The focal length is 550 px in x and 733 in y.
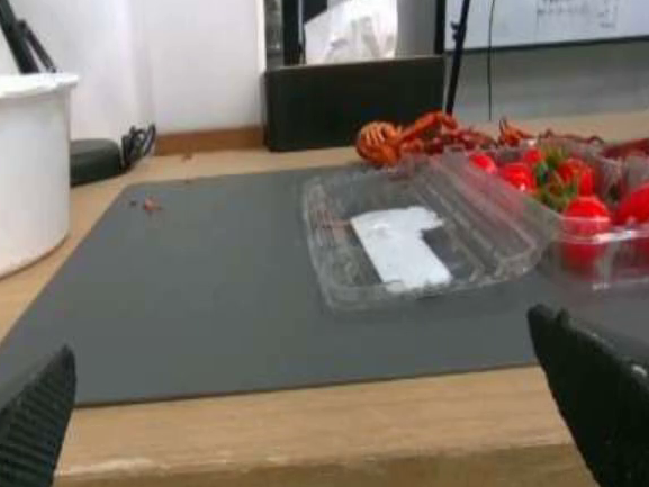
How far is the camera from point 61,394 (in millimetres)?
106

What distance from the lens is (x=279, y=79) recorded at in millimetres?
685

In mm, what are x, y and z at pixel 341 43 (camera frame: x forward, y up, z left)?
(747, 197, -19)

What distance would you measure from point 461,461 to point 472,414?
0.061 feet

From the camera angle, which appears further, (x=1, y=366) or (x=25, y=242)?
(x=25, y=242)

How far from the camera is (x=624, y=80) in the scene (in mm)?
2963

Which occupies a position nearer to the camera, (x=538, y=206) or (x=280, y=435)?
(x=280, y=435)

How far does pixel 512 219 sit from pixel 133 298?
20.6cm

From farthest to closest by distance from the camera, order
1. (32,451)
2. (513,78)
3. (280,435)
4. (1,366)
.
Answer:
1. (513,78)
2. (1,366)
3. (280,435)
4. (32,451)

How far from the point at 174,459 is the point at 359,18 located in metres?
0.641

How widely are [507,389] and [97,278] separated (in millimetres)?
238

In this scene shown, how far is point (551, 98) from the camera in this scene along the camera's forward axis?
294.2cm

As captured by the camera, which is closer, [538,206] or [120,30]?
[538,206]

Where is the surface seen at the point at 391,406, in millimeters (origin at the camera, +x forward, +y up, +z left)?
(199, -44, -24)

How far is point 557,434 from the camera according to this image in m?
0.185

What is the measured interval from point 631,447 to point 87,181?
23.91 inches

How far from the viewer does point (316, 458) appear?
0.576ft

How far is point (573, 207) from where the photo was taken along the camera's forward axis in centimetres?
31.0

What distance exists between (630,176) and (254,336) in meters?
0.253

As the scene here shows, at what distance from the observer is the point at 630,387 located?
9.2cm

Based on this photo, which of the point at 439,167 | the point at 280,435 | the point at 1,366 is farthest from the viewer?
the point at 439,167

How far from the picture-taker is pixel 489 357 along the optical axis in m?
0.229

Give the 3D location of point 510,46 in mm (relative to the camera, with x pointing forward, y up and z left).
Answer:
(2672, 665, -829)
